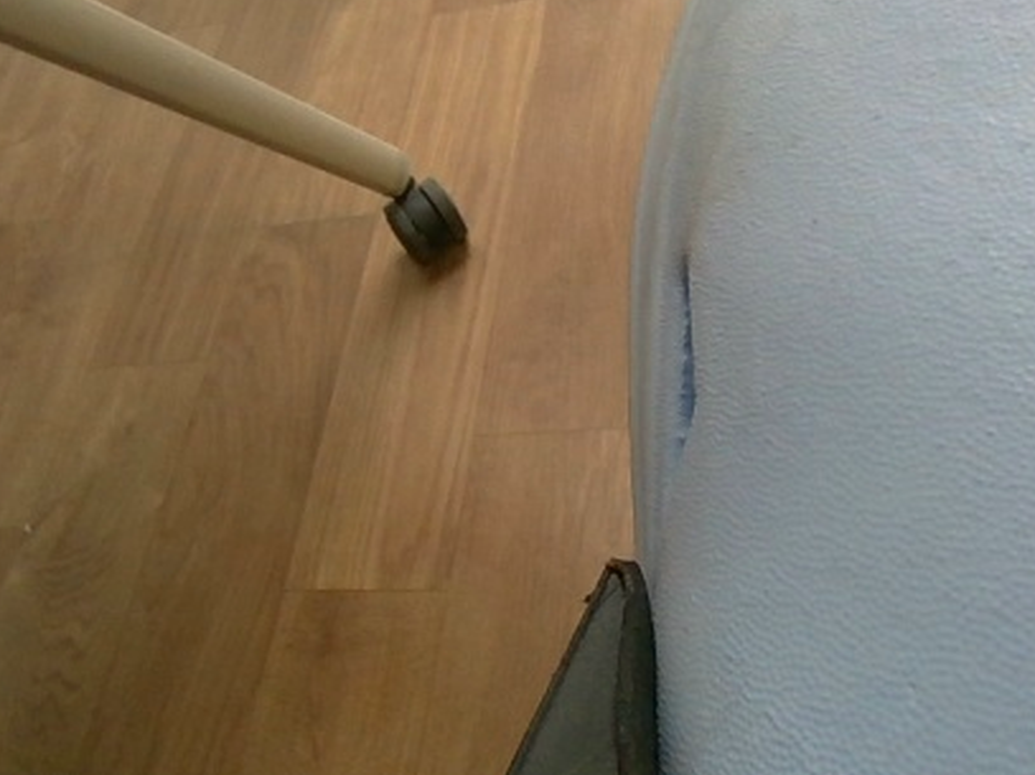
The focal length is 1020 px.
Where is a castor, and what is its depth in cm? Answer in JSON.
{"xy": [423, 219], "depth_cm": 69.3}
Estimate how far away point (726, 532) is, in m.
0.071
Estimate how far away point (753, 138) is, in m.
0.082
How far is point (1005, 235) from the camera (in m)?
0.067
